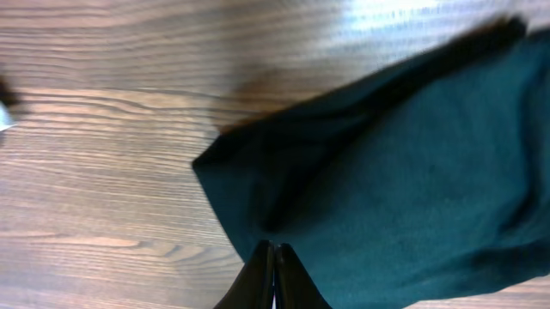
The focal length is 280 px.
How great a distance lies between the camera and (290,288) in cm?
6.2

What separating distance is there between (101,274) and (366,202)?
0.317 m

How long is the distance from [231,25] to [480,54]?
142 mm

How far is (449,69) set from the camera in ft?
0.527

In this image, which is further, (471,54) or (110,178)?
(110,178)

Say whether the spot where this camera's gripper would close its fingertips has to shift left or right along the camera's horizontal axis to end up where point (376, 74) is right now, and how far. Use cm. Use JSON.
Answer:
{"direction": "right", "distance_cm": 6.1}

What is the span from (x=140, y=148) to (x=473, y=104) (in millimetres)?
233

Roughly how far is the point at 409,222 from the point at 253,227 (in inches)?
4.86

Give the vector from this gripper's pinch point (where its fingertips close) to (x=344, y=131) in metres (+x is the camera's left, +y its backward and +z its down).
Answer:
(-0.047, -0.094, -0.050)

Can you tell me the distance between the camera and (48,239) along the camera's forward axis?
0.300 meters

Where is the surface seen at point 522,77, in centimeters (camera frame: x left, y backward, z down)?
(-14.0, -15.8, -4.4)

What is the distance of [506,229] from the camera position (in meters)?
0.211

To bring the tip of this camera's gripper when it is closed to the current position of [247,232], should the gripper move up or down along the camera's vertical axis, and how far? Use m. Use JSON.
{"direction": "down", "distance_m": 0.032}

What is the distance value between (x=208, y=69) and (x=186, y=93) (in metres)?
0.024

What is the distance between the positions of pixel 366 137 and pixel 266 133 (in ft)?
0.223

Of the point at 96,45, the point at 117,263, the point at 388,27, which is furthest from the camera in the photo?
the point at 117,263

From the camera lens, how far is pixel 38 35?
6.98 inches

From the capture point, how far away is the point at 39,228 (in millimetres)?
291

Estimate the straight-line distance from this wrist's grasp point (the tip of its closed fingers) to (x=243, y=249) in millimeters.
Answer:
168

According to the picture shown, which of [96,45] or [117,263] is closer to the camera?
[96,45]

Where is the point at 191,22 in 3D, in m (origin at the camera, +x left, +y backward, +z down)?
(0.050, -0.163, -0.078)

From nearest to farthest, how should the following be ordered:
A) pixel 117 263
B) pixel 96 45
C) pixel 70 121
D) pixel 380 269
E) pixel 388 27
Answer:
pixel 388 27 → pixel 96 45 → pixel 70 121 → pixel 380 269 → pixel 117 263

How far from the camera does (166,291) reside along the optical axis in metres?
0.331

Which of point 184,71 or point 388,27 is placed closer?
point 388,27

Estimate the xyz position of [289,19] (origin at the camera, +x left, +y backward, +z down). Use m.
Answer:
(-0.007, -0.156, -0.076)

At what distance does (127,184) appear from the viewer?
0.791ft

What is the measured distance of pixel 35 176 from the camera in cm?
24.8
